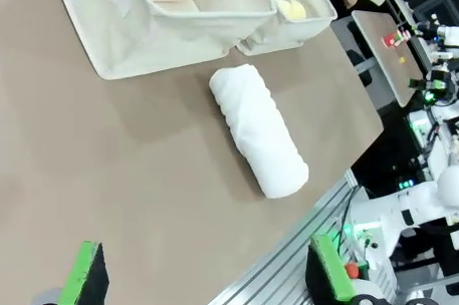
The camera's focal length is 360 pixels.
> Camera-to-white towel range? In inches, please. Roughly is fine. Answer in JSON.
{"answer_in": 21}
> I need the length of the white towel. In inches, please. Roughly is fine. Answer in JSON.
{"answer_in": 8}
> Grasp planning: width of the white towel? In inches, please. Roughly is fine. Answer in JSON.
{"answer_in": 3}
